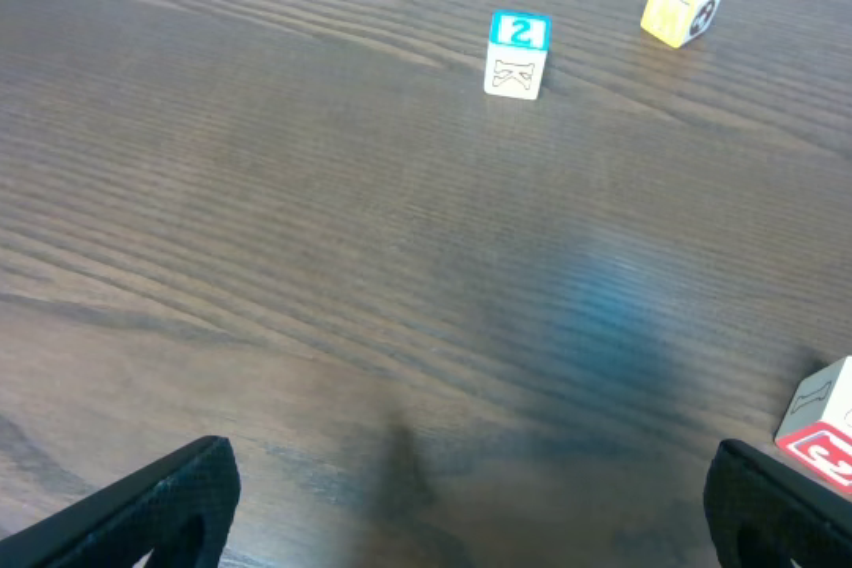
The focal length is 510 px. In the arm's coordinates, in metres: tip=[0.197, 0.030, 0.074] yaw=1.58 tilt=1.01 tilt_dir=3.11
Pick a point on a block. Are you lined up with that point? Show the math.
Block: pixel (851, 433)
Going straight down, the gripper lands at: (446, 523)
Gap right in the image ≈ 0.128 m
Gap up in the image ≈ 0.024 m
Image right, in the arm's axes = (cos(yaw), sin(yaw)) = (cos(1.58), sin(1.58)) = (-0.009, 1.000)
Image up, in the arm's axes = (-sin(yaw), cos(yaw)) = (-1.000, -0.009)
Move = gap right * image right + gap up * image up = 0.128 * (-0.009, 1.000) + 0.024 * (-1.000, -0.009) = (-0.025, 0.128) m
New position = tip + move = (0.197, 0.030) + (-0.025, 0.128) = (0.172, 0.158) m
Length of the move = sqrt((-0.025)^2 + 0.128^2) = 0.130 m
Lined up (within 0.02 m)? 0.130 >= 0.02, so no
